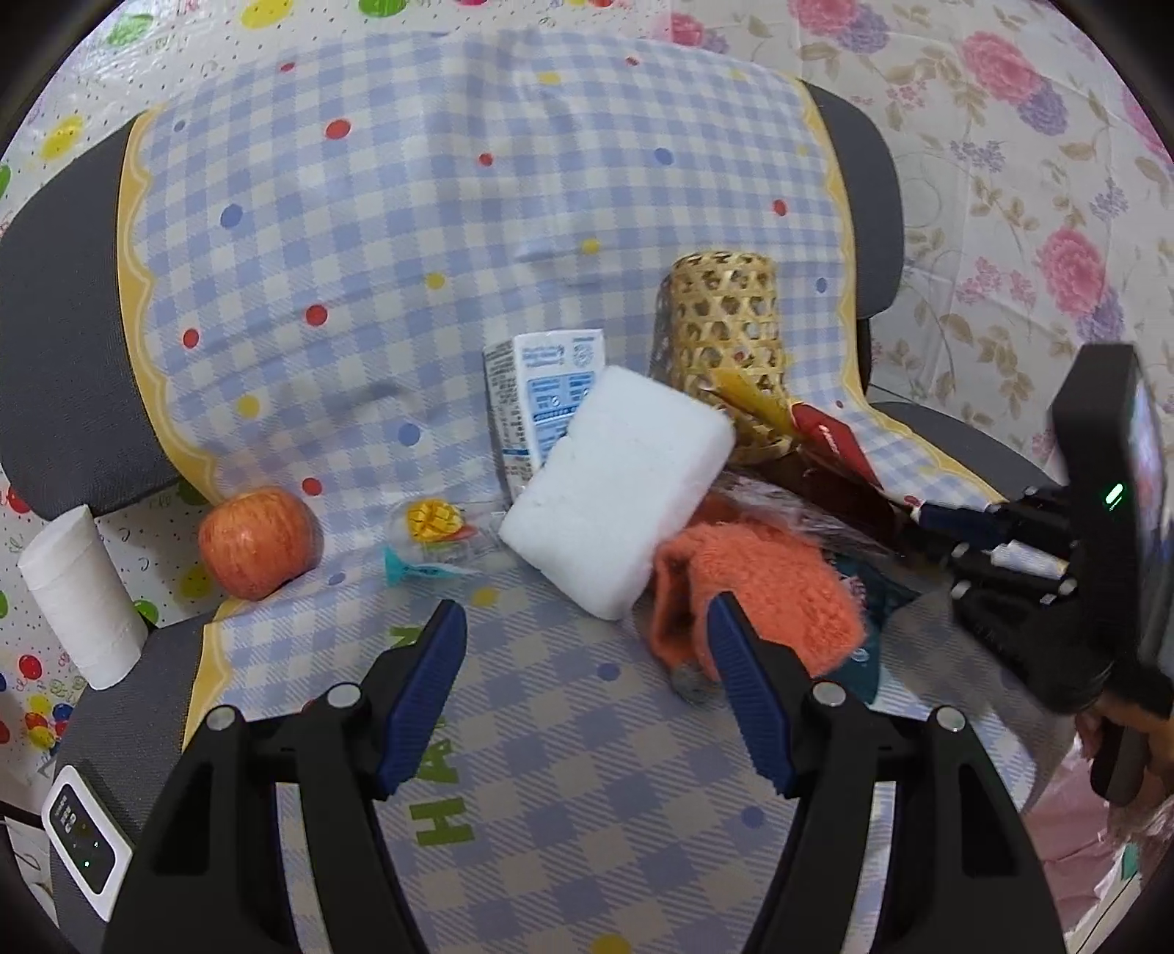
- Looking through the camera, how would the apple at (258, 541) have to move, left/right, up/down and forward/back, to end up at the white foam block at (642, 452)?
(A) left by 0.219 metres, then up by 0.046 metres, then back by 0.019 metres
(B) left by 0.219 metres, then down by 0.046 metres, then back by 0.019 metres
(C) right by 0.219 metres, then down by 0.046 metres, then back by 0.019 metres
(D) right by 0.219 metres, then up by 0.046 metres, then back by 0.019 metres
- D
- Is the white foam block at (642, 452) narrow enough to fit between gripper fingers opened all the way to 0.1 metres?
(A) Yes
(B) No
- A
